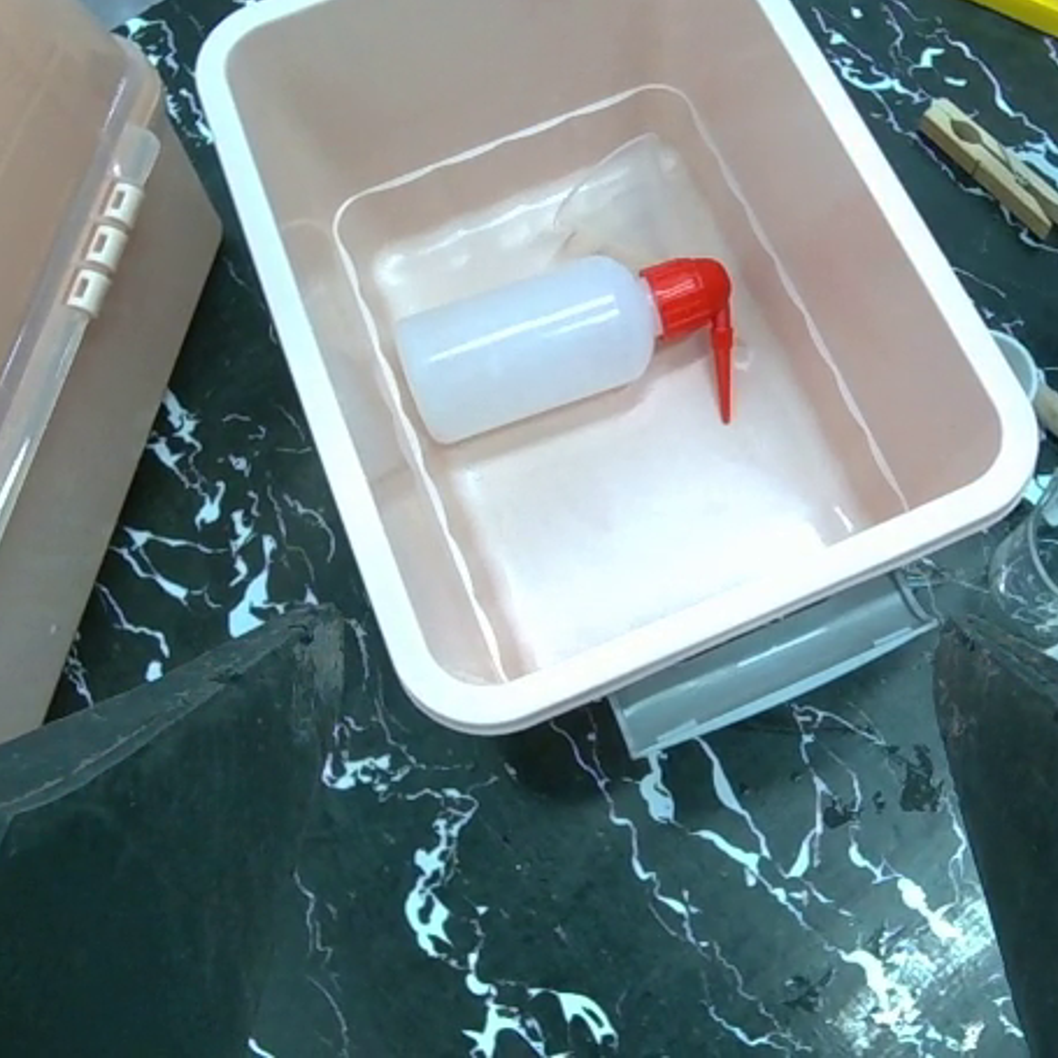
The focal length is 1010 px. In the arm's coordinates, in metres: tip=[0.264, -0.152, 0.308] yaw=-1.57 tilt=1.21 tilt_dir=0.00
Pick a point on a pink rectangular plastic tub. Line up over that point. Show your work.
Pink rectangular plastic tub: at (491, 98)
Where the gripper would land: (648, 744)
Offset right in the image ~ -0.072 m
Offset up in the image ~ 0.290 m
Image right, in the arm's axes = (cos(yaw), sin(yaw)) = (cos(-1.57), sin(-1.57)) = (0.001, -1.000)
Image up, in the arm's axes = (-sin(yaw), cos(yaw)) = (1.000, 0.001)
Move = offset right * image right + offset up * image up = -0.072 * (0.001, -1.000) + 0.290 * (1.000, 0.001) = (0.290, 0.072) m
New position = tip + move = (0.264, -0.152) + (0.290, 0.072) = (0.554, -0.080) m
Distance to move = sqrt(0.290**2 + 0.072**2) = 0.299 m
Lined up before moving (within 0.02 m)? 0.299 >= 0.02, so no
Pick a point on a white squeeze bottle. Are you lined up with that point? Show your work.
White squeeze bottle: at (519, 349)
Where the gripper would land: (648, 744)
Offset right in the image ~ -0.057 m
Offset up in the image ~ 0.174 m
Image right, in the arm's axes = (cos(yaw), sin(yaw)) = (cos(-1.57), sin(-1.57)) = (0.001, -1.000)
Image up, in the arm's axes = (-sin(yaw), cos(yaw)) = (1.000, 0.001)
Move = offset right * image right + offset up * image up = -0.057 * (0.001, -1.000) + 0.174 * (1.000, 0.001) = (0.174, 0.057) m
New position = tip + move = (0.264, -0.152) + (0.174, 0.057) = (0.438, -0.095) m
Distance to move = sqrt(0.174**2 + 0.057**2) = 0.183 m
Lined up (within 0.02 m)? 0.183 >= 0.02, so no
